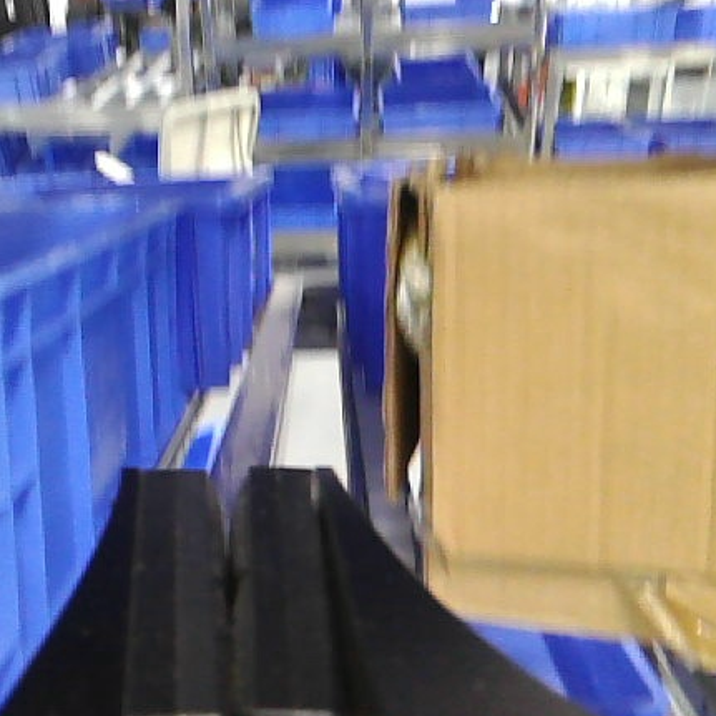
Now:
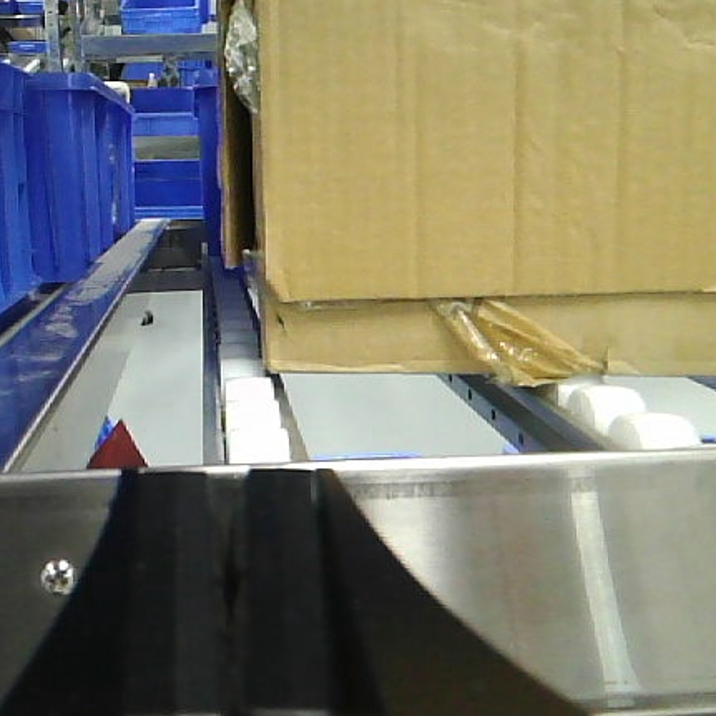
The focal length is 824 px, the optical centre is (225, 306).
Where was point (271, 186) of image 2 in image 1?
[442, 439]
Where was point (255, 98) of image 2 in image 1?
[425, 350]
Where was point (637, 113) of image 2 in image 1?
out of view
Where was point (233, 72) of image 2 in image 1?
[403, 316]
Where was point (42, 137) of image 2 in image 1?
[190, 256]
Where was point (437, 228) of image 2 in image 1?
[624, 496]
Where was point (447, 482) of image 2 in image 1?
out of view
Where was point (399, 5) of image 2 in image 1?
[590, 269]
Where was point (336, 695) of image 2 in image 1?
on the gripper
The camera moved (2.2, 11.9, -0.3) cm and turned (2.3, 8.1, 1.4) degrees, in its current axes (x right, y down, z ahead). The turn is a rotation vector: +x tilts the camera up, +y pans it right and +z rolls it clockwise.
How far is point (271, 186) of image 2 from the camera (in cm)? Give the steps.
Match in image 1: (442, 439)
Lens distortion: small
Corrected for the turn = (442, 439) rotated by (-2.3, -8.1, -1.4) degrees = (326, 465)
Disparity in y = 465 − 186 = 279 px
Pixels from centre = 465 − 306 = 159 px
Depth = (focal length × move down − pixels from centre × move ahead) / disparity = (824 × 11.9 − 159 × (-0.3)) / 279 = (9805.6 − (-47.7)) / 279 = 9853.3 / 279 = 35.3 cm
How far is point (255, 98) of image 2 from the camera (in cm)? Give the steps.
Match in image 1: (425, 350)
Lens distortion: small
Corrected for the turn = (425, 350) rotated by (-2.3, -8.1, -1.4) degrees = (307, 378)
Disparity in y = 378 − 98 = 280 px
Pixels from centre = 378 − 306 = 72 px
Depth = (focal length × move down − pixels from centre × move ahead) / disparity = (824 × 11.9 − 72 × (-0.3)) / 280 = (9805.6 − (-21.6)) / 280 = 9827.2 / 280 = 35.1 cm
